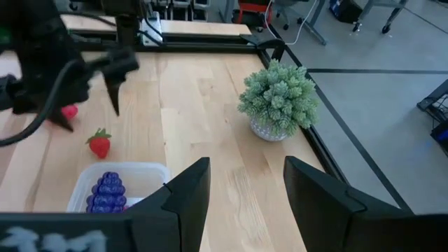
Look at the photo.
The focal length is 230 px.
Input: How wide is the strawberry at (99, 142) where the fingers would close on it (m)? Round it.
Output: approx. 0.04 metres
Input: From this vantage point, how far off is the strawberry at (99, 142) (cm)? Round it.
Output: approx. 37 centimetres
